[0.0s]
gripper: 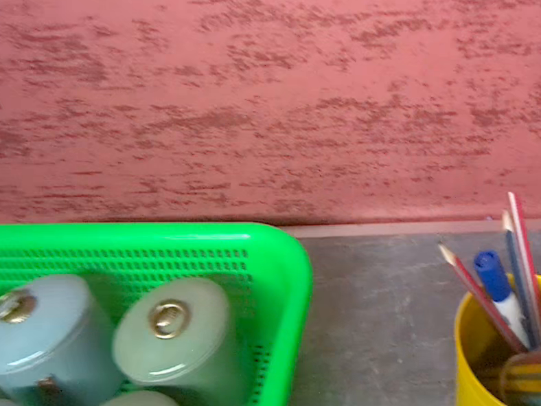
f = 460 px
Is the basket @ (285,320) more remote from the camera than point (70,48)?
no

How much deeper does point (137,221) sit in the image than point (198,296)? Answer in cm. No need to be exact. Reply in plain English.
The distance from the camera to point (137,221) minus the distance to point (198,296) comes out to 25 centimeters.

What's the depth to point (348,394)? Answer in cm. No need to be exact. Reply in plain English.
The range from the camera to point (348,394) is 38 centimeters.

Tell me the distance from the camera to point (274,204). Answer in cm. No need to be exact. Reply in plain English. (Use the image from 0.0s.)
Point (274,204) appears at a camera distance of 56 centimeters.

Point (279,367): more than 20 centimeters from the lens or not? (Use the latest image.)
yes

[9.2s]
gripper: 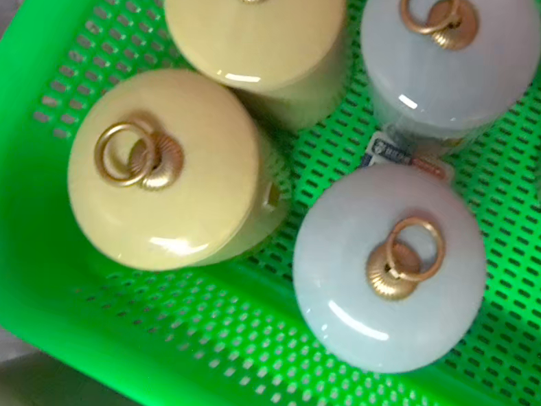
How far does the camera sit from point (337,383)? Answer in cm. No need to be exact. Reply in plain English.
Point (337,383) appears at a camera distance of 22 centimeters.

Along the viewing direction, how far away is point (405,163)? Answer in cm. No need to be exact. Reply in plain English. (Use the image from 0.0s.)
Judging by eye, point (405,163) is 48 centimeters from the camera.

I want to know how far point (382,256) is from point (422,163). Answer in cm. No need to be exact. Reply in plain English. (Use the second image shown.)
As the crow flies, point (382,256) to point (422,163) is 11 centimeters.

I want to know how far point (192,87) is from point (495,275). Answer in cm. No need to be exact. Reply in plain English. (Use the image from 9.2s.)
The Euclidean distance from point (192,87) to point (495,275) measures 19 centimeters.

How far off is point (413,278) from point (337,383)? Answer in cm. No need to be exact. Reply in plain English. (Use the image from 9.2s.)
Point (337,383) and point (413,278) sit about 8 centimeters from each other.

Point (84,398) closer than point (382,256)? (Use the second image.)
no

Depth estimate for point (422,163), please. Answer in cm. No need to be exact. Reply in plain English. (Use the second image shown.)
Seen from the camera, point (422,163) lies at a depth of 27 centimeters.

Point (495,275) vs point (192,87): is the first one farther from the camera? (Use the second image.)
yes

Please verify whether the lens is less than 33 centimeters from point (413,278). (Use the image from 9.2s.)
yes

